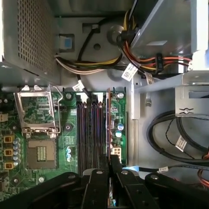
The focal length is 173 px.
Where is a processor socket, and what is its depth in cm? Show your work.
Position in the image: (40, 152)
Edges: (27, 154), (56, 154)
Size in the image = 56 − 27 = 29 px
Physical size ≈ 4.0 cm
Depth = focal length × physical size / size in the image = 173 × 4.0 / 29 = 23.9 cm
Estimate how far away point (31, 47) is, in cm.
13.7
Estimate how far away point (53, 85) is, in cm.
21.8
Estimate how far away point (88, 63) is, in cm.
23.7
